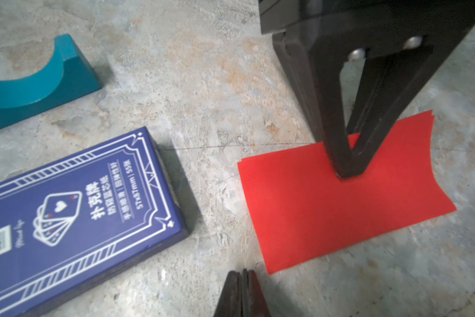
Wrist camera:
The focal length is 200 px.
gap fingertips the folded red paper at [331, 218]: 2.4 inches
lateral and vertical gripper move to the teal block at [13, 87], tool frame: left by 5.8 inches / up by 3.0 inches
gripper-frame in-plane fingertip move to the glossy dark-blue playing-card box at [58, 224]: left by 3.2 inches / up by 1.2 inches
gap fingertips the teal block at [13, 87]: 7.2 inches
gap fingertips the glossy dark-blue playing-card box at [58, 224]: 3.4 inches
